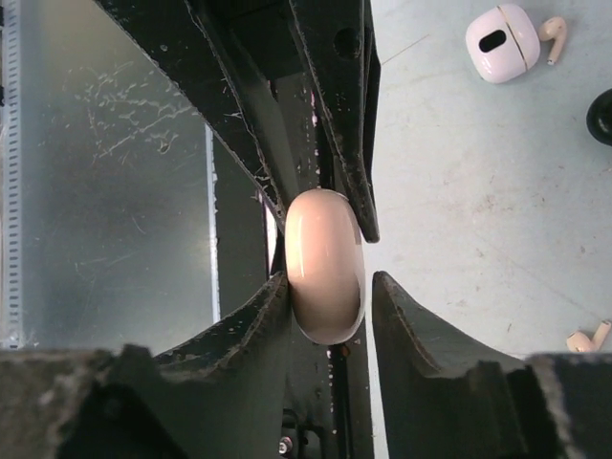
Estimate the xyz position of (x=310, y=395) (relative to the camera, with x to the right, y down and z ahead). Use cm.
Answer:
(0.4, 14.9, 36.8)

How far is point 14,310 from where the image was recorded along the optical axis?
59.3 cm

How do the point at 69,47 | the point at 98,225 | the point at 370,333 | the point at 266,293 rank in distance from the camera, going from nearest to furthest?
the point at 266,293, the point at 370,333, the point at 98,225, the point at 69,47

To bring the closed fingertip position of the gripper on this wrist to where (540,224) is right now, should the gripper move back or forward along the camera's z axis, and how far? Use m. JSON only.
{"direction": "forward", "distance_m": 0.139}

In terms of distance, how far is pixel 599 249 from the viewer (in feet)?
0.886

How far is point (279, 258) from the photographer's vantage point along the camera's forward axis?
0.387 m

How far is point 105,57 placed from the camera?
523mm

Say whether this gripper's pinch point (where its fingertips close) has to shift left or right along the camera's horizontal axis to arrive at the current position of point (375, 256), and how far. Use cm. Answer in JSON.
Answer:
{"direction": "right", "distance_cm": 5.0}

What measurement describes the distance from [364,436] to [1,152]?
0.636 metres

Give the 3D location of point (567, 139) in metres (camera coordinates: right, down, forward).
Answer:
(0.188, -0.065, 0.282)

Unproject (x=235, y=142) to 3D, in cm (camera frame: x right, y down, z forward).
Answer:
(-2.3, -2.8, 13.6)

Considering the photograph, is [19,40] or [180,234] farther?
[19,40]

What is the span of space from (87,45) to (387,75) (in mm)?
412

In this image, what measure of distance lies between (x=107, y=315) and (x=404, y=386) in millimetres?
494

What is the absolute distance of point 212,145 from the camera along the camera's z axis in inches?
17.03

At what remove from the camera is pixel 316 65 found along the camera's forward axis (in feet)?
0.385

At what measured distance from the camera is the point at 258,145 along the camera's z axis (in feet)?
0.448

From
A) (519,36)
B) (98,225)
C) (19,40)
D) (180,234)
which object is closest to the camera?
(519,36)

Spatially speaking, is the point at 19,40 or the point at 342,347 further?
the point at 19,40

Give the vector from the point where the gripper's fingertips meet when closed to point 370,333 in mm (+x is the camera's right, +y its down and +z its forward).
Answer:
(46, 70, 199)

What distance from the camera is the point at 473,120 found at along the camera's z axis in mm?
314

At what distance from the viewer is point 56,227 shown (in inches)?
21.88

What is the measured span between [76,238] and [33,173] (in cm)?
13.3

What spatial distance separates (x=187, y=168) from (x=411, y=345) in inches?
15.98

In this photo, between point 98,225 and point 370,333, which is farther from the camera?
point 98,225

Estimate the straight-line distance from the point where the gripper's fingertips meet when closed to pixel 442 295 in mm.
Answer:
200

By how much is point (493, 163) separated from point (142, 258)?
379 mm
